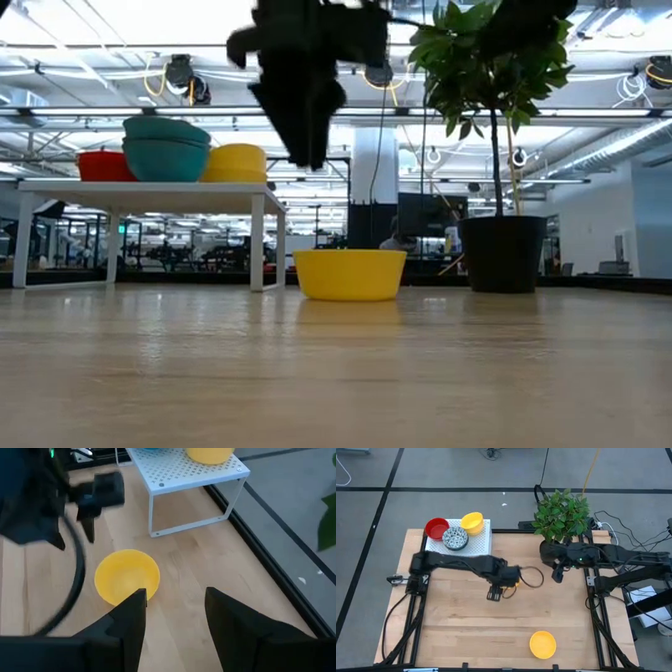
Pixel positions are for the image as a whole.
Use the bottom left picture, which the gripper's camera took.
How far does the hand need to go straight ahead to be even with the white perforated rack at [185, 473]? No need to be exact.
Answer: 34 centimetres.
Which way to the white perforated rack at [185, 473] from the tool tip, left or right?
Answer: Right.
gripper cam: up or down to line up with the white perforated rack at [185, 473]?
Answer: Up.
